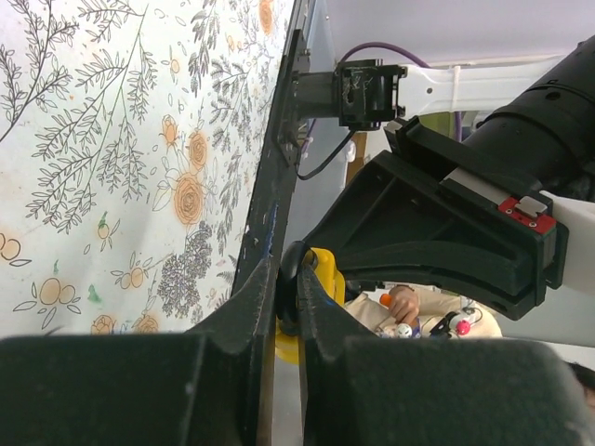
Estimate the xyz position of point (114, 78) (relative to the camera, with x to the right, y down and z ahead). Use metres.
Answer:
(-0.101, -0.085, 0.208)

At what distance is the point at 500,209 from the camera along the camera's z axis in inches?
5.77

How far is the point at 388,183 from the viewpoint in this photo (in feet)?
0.657

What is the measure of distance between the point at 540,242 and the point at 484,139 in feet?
0.216

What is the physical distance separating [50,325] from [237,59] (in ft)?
0.927

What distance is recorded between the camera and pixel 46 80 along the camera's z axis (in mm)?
168

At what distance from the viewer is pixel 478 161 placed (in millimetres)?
162

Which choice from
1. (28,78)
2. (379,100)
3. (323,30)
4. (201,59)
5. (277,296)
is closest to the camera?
(277,296)

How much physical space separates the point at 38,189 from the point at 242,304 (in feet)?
0.427

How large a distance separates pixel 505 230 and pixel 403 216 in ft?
0.176

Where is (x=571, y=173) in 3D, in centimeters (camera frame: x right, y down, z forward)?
(13.1, -2.5, 16.8)

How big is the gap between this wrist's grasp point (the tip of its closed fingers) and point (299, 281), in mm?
28

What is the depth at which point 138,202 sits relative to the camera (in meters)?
0.231

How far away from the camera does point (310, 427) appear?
0.072 metres

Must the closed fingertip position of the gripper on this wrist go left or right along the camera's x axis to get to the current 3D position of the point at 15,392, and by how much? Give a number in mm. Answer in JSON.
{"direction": "left", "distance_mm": 22}

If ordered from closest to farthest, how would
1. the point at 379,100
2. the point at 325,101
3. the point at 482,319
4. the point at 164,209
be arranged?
the point at 164,209, the point at 379,100, the point at 325,101, the point at 482,319

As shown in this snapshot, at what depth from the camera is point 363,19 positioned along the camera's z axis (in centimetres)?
70.5

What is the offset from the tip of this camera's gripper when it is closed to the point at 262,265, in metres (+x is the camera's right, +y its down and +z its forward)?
(-0.009, -0.003, -0.011)

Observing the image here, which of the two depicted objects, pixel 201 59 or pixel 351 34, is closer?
pixel 201 59

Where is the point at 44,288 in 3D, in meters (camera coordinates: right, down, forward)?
(-0.117, 0.030, 0.172)

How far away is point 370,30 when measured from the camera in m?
0.721

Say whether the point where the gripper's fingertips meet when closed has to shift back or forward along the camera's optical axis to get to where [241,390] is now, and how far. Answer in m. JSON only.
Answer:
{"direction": "back", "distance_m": 0.093}

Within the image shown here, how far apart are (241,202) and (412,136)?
0.222 meters

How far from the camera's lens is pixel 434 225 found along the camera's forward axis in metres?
0.179

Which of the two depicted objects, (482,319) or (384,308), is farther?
(384,308)

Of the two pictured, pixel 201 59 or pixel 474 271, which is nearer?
pixel 474 271

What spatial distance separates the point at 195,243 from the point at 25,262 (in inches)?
5.62
